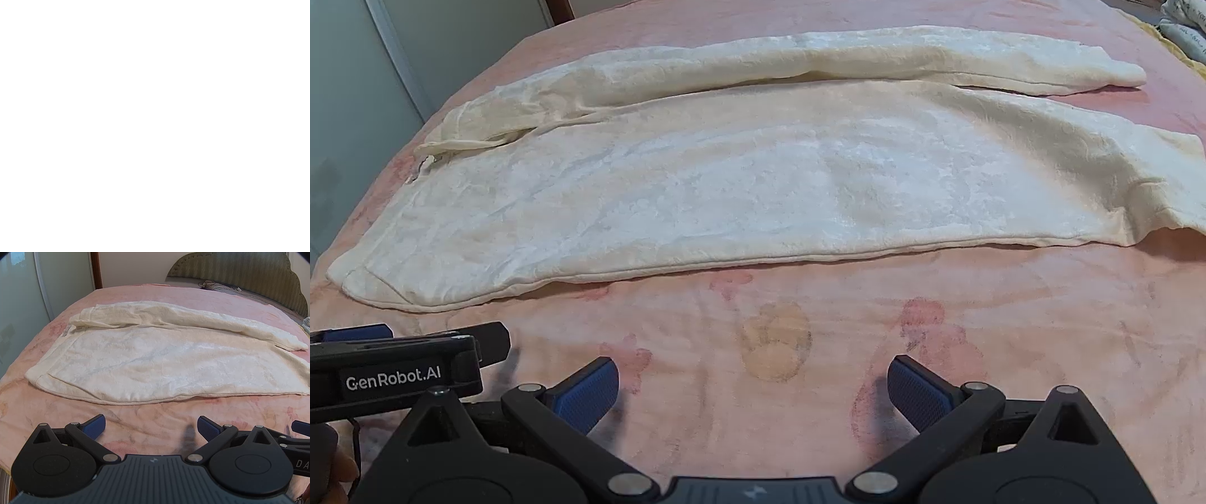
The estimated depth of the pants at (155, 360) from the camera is 9.7 in.
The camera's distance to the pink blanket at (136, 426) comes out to 7.0 in.
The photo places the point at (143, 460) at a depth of 2.4 in.
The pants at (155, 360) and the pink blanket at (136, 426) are 4.7 in apart.
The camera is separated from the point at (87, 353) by 10.5 in.
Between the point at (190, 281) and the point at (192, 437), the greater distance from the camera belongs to the point at (190, 281).
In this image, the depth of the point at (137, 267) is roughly 46.4 in.
